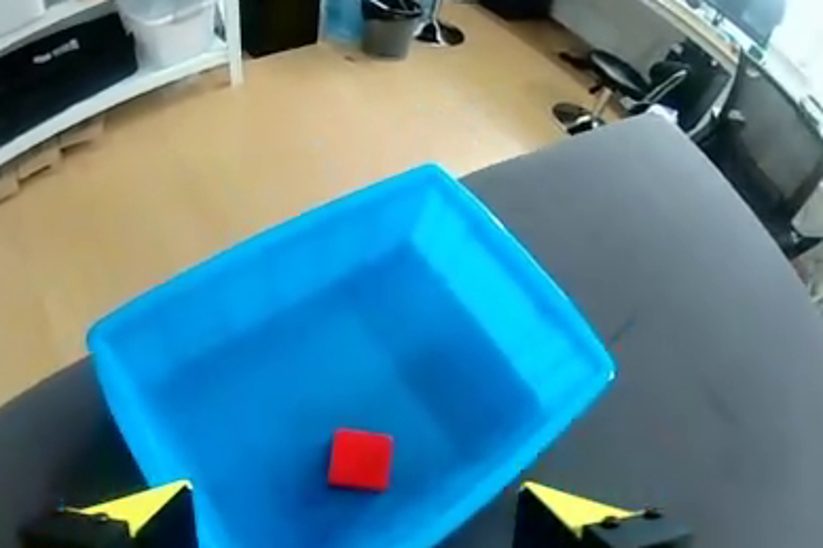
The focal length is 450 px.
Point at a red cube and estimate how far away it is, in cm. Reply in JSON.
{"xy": [362, 458], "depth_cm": 21.7}
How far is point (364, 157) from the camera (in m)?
1.363
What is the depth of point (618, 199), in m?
0.386
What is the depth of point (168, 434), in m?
0.232
